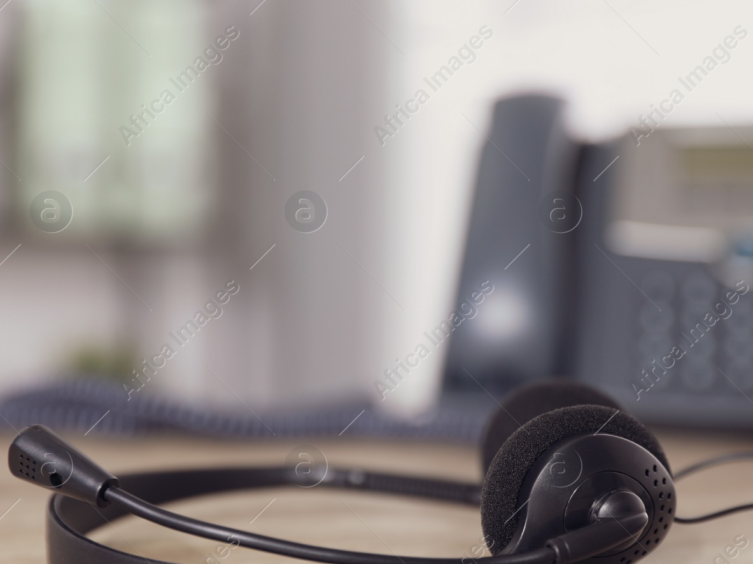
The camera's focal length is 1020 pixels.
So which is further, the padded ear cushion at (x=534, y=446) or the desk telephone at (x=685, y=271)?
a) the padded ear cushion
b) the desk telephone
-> b
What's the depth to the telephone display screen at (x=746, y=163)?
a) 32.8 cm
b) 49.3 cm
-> b
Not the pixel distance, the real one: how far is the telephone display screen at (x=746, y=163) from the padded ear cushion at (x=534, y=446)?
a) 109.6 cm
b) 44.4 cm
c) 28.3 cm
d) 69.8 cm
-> c
